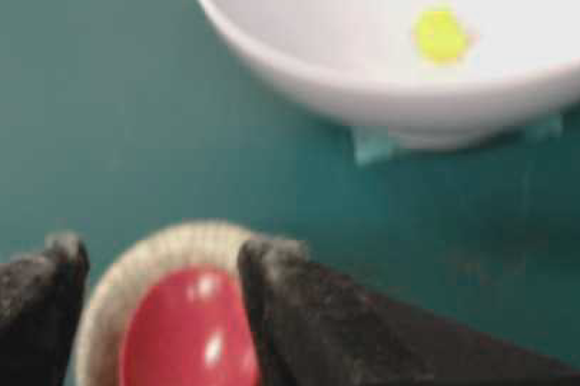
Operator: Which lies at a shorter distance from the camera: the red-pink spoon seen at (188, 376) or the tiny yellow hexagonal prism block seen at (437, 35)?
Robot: Closer: the red-pink spoon
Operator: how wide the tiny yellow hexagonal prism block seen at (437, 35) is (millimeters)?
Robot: I'd say 16 millimeters.
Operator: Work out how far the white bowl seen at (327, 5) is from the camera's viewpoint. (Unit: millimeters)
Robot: The depth is 339 millimeters.
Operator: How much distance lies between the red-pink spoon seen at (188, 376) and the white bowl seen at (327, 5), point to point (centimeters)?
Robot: Looks like 16.2 centimeters.
